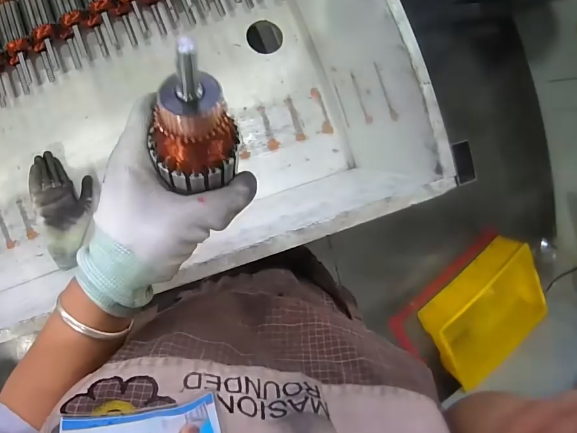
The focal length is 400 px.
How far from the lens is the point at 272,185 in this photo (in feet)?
2.461

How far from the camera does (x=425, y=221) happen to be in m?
1.476

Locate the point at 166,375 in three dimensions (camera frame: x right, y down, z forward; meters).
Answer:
(-0.068, 0.091, 0.210)

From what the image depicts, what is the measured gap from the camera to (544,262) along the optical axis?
6.030 ft

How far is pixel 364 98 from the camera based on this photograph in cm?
62.3

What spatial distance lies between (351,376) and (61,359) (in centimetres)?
19.5

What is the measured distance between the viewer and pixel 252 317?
1.006 feet

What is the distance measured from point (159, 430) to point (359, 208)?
335 mm

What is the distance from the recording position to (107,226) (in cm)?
21.7

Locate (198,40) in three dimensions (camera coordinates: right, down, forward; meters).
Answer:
(-0.151, -0.330, 0.684)

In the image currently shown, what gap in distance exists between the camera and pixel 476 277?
5.046ft

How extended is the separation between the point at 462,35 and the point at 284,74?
48.18 inches

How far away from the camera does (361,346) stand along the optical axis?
10.90 inches

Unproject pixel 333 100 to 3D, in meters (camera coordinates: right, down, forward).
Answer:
(0.092, -0.220, 0.746)

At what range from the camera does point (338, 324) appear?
0.978 ft
